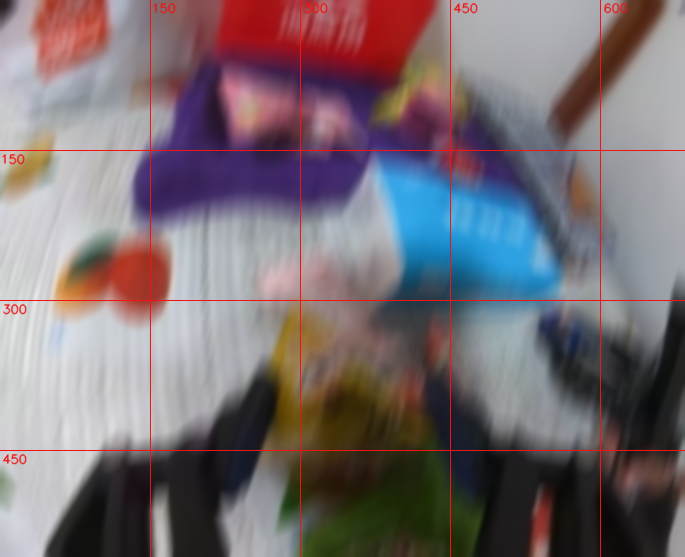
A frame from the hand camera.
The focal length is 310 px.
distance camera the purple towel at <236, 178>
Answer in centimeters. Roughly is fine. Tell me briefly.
Looks like 18cm.
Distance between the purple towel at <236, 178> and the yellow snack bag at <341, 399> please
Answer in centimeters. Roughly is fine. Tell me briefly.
Just about 15cm.
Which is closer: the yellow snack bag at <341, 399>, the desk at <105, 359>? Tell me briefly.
The yellow snack bag, by the look of it.
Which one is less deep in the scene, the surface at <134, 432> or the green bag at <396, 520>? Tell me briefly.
Closer: the green bag at <396, 520>
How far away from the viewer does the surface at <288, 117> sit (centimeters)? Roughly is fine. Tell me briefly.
Maybe 21cm.
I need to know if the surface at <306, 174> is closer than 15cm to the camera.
no
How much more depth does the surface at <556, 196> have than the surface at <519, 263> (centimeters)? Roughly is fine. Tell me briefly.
Just about 20cm.
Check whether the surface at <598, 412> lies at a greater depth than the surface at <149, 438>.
yes
